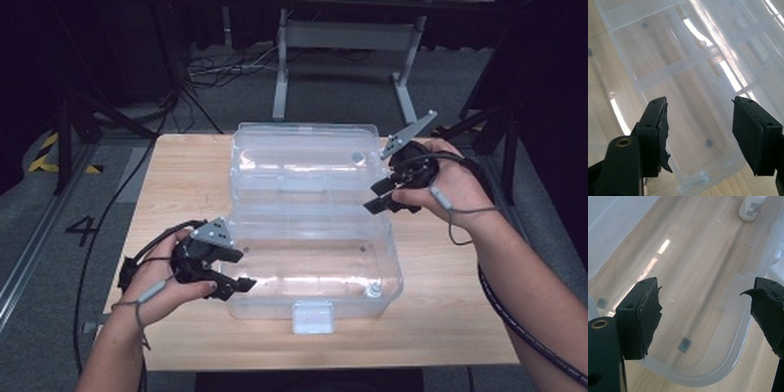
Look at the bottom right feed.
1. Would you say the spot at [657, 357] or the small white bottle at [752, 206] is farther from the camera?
the small white bottle at [752, 206]
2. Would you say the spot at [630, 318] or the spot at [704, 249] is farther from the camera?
the spot at [704, 249]
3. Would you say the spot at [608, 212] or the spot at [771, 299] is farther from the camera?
the spot at [608, 212]
